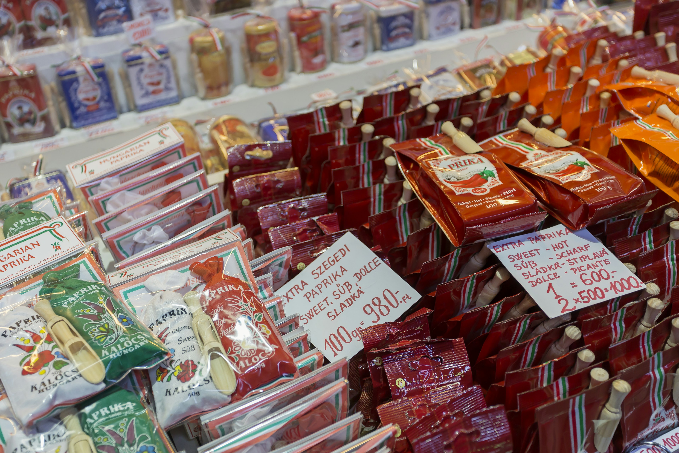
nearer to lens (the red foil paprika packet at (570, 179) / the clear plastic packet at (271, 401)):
The clear plastic packet
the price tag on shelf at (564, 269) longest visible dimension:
139 millimeters
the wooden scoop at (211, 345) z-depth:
514 millimeters
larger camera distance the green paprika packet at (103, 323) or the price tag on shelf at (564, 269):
The price tag on shelf
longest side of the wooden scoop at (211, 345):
81 millimeters
